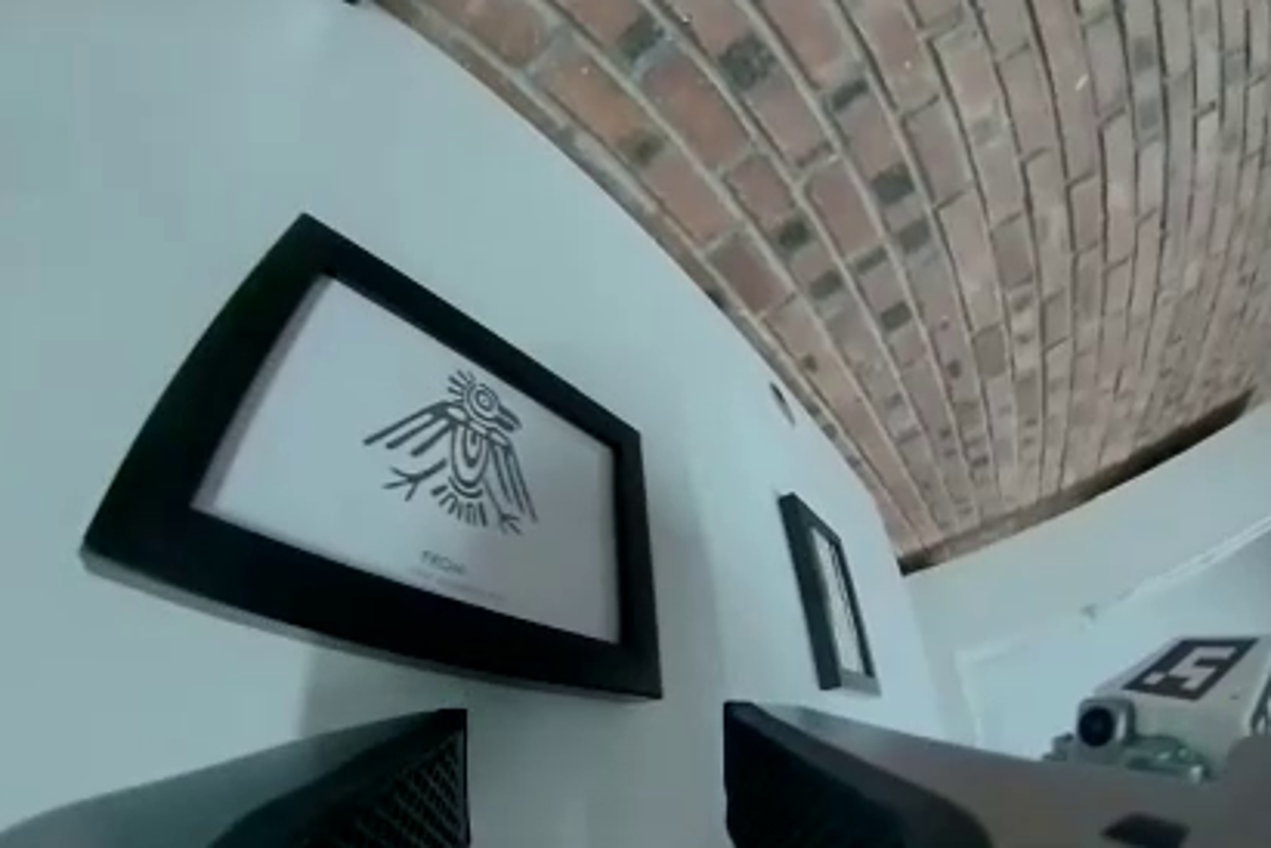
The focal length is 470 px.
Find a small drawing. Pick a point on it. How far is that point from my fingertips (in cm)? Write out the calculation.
Where the fingertips would meet: at (625, 700), depth ≈ 11.0 cm
Small drawing: at (465, 431), depth ≈ 13.8 cm
Ahead = object depth - fingertip depth = 13.8 - 11.0 = 2.8 cm
Right of the fingertips ≈ -4.6 cm
Down from the fingertips ≈ -6.9 cm
Total distance = √(ahead² + right² + down²) = √(2.8² + (-4.6)² + (-6.9)²) = 8.8 cm
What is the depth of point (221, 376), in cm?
8.7
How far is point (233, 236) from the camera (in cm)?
11.2
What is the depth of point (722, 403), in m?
0.360
